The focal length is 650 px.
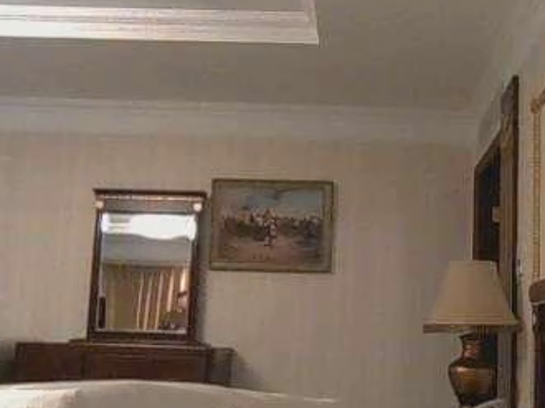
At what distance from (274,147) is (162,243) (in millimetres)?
943

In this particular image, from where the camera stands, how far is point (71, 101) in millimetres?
4519

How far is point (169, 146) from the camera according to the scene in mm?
4383

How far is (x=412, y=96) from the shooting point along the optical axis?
13.142 ft

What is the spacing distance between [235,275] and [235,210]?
0.415 metres

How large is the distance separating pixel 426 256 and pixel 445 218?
273 mm

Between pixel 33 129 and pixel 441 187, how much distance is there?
2678 millimetres

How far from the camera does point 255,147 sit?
169.65 inches

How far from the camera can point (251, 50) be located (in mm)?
3587

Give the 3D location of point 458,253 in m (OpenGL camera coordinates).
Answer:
(1.179, -0.310, -3.992)

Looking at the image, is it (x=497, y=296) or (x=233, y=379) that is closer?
(x=497, y=296)

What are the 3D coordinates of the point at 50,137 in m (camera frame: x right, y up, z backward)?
(-1.422, 0.414, -4.494)

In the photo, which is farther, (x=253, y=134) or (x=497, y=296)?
(x=253, y=134)

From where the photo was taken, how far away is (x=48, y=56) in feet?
12.682

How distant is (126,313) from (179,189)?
0.854 meters

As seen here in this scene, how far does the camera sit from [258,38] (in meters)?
3.425

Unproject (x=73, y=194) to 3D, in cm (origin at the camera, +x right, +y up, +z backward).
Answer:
(-126.3, 5.1, -439.7)

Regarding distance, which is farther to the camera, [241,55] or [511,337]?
[241,55]

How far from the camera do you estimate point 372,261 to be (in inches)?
159.75

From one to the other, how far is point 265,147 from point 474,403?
2.259m

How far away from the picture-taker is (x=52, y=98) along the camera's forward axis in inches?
176.57
